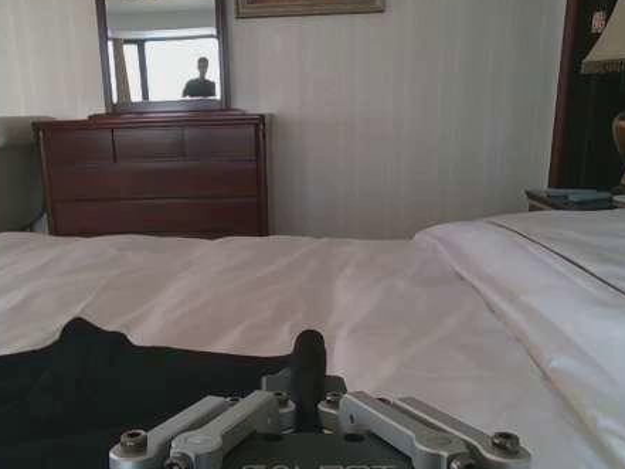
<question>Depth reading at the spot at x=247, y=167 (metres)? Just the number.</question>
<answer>2.74</answer>
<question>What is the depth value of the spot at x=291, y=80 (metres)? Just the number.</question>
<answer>3.13</answer>
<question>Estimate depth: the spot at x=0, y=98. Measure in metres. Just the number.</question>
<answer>3.12</answer>
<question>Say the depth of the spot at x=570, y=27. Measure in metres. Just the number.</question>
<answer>2.98</answer>
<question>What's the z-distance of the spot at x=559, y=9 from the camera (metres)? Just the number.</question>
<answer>3.07</answer>
